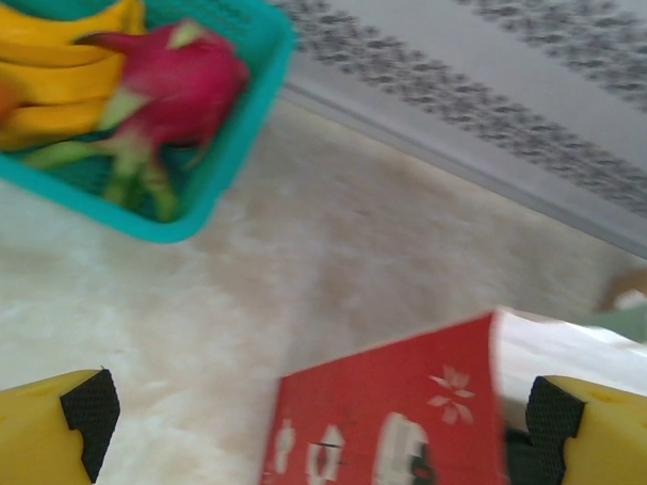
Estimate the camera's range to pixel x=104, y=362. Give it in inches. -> 12.6 inches
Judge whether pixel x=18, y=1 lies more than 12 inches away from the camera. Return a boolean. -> true
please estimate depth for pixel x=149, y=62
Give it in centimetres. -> 32.4 centimetres
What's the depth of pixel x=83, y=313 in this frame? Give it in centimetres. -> 32.6 centimetres
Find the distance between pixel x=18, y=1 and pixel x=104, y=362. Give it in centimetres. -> 36.6 centimetres
